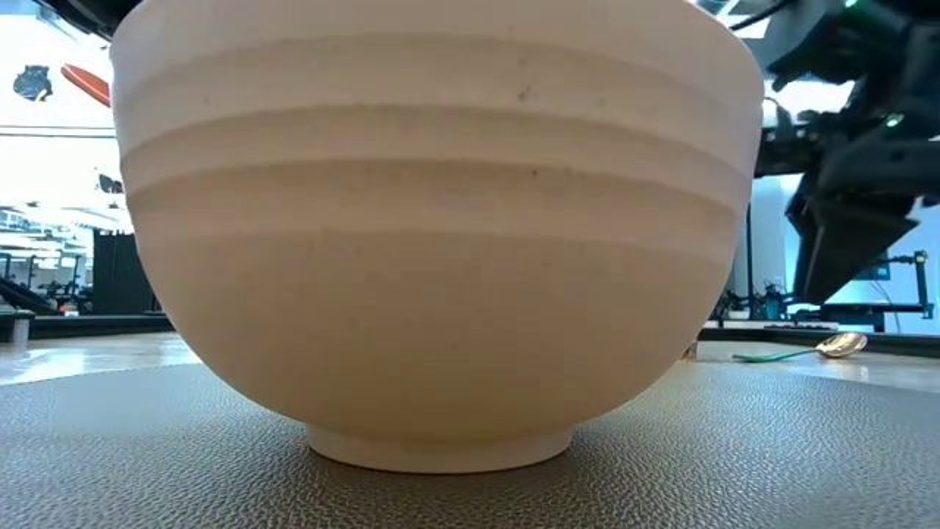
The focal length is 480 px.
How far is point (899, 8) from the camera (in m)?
0.320
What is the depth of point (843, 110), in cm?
34.7
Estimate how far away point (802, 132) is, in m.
0.357
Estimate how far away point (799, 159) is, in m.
0.357
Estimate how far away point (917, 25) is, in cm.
32.7
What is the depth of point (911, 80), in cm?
32.7
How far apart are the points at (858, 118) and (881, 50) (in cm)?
4.5
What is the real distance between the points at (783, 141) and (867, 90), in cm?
7.0
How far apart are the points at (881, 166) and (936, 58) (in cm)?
11.6
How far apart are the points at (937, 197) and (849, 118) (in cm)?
10.1
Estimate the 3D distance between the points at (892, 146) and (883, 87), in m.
0.043
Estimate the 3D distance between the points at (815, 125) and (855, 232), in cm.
8.2
